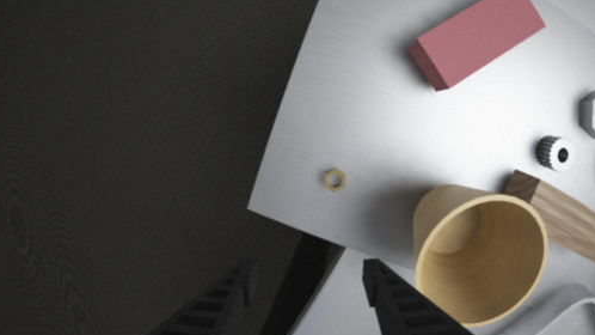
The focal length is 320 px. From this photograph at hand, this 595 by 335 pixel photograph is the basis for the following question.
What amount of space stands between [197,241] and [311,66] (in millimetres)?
971

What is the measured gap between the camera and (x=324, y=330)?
0.28m

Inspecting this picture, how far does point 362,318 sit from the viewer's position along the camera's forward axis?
0.27 metres

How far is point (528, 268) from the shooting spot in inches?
6.28

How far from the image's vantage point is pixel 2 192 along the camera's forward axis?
4.231 ft

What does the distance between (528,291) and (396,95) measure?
0.17 meters

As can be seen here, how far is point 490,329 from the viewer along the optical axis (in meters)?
0.25

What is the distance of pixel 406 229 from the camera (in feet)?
0.80

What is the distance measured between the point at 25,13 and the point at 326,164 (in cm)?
181.6

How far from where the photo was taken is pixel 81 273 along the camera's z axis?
4.057 ft

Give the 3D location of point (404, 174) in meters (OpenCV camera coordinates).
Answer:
(0.083, 0.005, 0.238)

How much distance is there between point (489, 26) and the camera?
174mm

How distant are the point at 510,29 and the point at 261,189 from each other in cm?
22.8

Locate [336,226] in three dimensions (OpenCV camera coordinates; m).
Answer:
(0.031, 0.048, 0.254)

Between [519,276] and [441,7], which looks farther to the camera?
[441,7]
